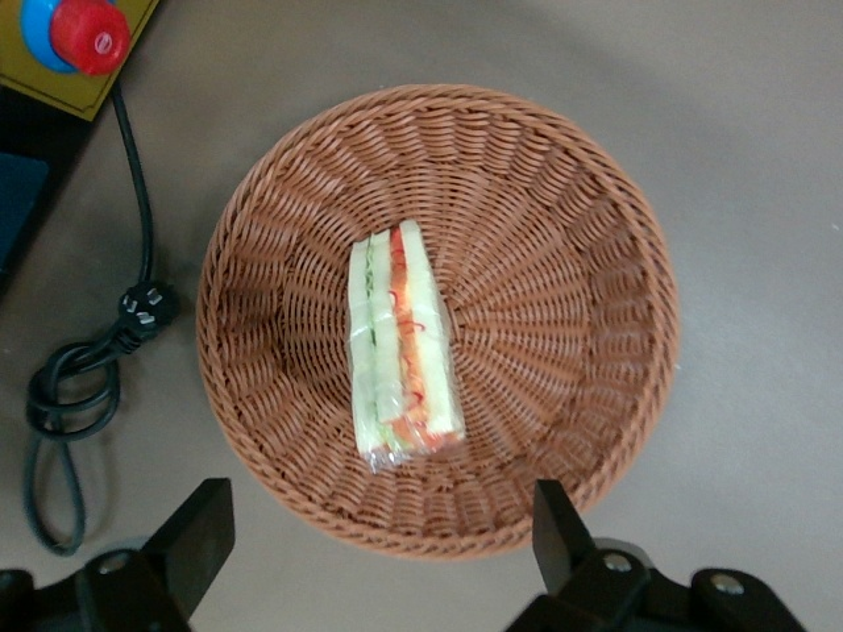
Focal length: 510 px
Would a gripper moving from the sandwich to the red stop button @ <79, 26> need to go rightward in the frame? No.
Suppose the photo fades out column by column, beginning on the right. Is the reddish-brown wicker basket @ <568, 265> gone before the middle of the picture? Yes.
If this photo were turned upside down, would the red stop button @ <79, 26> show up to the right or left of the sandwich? Right.
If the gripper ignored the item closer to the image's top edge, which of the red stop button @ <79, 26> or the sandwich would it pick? The sandwich.
